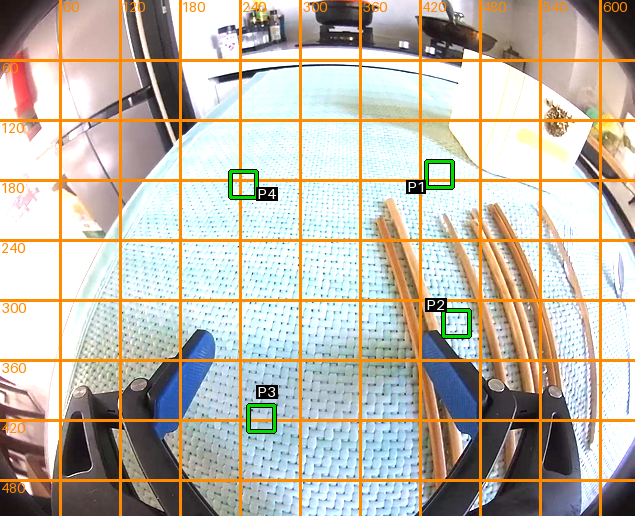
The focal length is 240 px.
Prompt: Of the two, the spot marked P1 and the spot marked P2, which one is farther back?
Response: the spot marked P1

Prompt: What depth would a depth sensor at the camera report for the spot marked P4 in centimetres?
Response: 20.0 cm

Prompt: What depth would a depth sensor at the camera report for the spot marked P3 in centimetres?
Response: 9.9 cm

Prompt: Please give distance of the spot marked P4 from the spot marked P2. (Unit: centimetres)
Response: 19.3 cm

